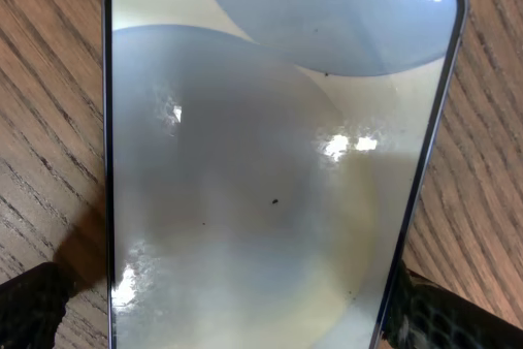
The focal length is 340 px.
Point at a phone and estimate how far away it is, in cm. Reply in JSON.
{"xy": [275, 76], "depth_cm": 7.9}
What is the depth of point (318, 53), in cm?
7.8
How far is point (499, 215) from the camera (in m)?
0.095
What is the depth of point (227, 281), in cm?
9.5
